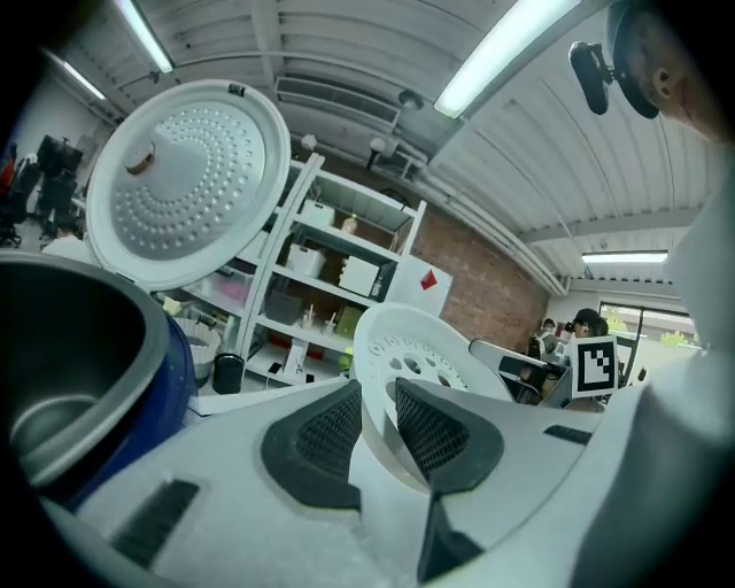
The scene depth at pixel (288, 269) is 1.21m.
Along the camera's viewing axis, pixel (284, 142) is 0.14m out.
Along the camera's viewing axis, pixel (224, 280) is 1.03m out.
